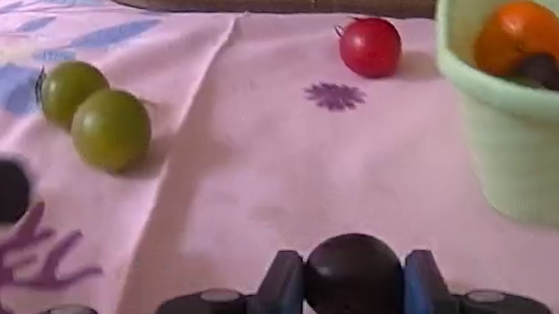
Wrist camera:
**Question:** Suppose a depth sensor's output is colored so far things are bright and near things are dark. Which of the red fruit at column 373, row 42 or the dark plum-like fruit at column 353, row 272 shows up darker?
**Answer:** the dark plum-like fruit

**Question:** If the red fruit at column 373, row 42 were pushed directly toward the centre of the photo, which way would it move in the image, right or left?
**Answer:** left

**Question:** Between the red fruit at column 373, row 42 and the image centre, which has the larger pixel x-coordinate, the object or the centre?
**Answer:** the object

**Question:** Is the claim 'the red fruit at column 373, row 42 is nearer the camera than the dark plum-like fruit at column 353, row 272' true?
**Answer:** no

